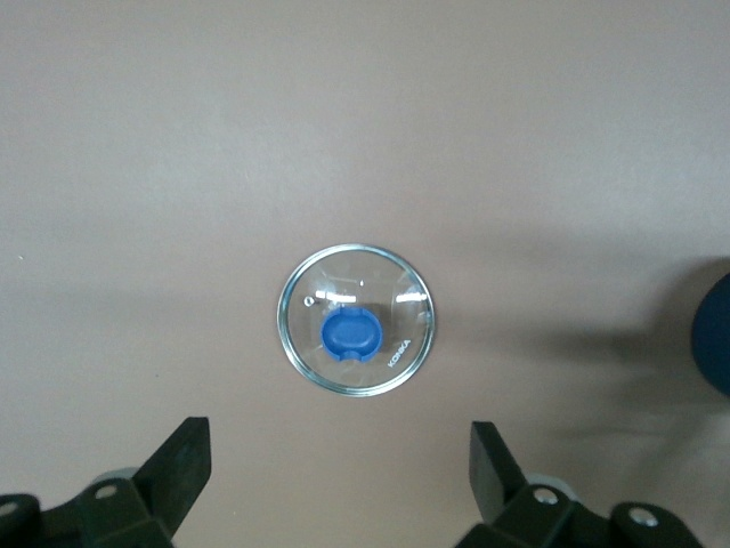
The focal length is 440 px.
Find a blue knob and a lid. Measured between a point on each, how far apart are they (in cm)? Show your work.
Blue knob: at (350, 331), depth ≈ 44.0 cm
Lid: at (361, 353), depth ≈ 44.4 cm
Offset in the image plane ≈ 2.4 cm
Depth offset = 44.4 − 44.0 = 0.4 cm
Total distance = √(offset in the image plane² + depth offset²) = √(2.4² + 0.4²) = 2.4 cm
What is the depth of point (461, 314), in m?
0.481
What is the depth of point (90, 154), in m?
0.481
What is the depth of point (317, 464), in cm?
52.4
